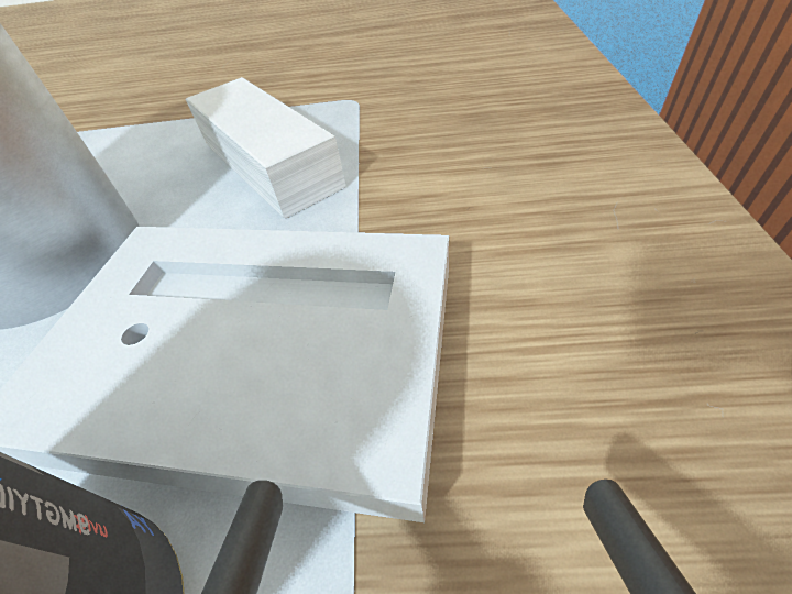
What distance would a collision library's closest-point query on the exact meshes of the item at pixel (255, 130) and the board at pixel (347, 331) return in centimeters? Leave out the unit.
3

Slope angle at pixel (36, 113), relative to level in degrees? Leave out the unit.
90

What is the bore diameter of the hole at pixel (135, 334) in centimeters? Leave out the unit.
1

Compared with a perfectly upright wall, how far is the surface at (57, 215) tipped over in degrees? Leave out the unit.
1

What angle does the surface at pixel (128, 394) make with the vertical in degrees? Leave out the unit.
90

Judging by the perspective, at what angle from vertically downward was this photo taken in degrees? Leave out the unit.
41

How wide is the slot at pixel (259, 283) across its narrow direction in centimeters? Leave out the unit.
2

